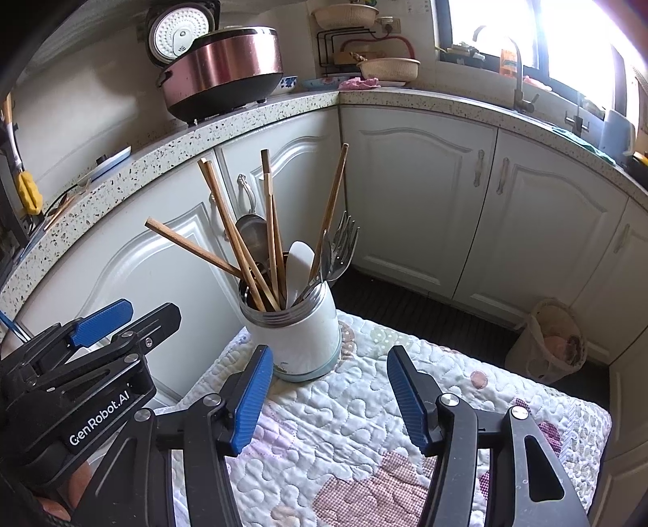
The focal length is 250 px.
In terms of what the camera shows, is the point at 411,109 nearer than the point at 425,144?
Yes

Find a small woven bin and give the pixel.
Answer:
[555,345]

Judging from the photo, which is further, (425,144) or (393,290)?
(393,290)

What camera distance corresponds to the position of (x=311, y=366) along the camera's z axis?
27.0 centimetres

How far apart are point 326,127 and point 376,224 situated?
0.392 metres

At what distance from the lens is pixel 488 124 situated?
1.373ft

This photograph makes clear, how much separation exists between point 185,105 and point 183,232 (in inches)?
13.51

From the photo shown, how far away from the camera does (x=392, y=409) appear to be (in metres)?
0.253

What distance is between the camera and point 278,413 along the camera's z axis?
26.2cm

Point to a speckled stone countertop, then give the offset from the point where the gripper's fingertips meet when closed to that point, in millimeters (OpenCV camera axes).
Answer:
(134, 178), offset (-265, -187, 116)

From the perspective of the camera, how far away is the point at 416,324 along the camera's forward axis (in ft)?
2.959

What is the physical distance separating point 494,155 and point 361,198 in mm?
470

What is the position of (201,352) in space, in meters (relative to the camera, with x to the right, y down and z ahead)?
(-0.279, 0.143, 0.500)

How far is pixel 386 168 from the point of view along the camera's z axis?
690mm

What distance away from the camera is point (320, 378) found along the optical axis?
0.291m

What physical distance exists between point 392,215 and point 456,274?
311 millimetres

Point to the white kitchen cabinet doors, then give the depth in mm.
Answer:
(417, 191), 685 mm

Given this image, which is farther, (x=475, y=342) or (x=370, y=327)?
(x=475, y=342)

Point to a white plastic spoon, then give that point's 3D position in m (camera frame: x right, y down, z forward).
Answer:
(300, 264), at (-0.025, -0.024, 0.247)

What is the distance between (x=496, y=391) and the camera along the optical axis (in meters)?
0.237

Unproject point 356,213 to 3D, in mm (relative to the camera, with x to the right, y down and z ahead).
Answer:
(110, -270, 879)
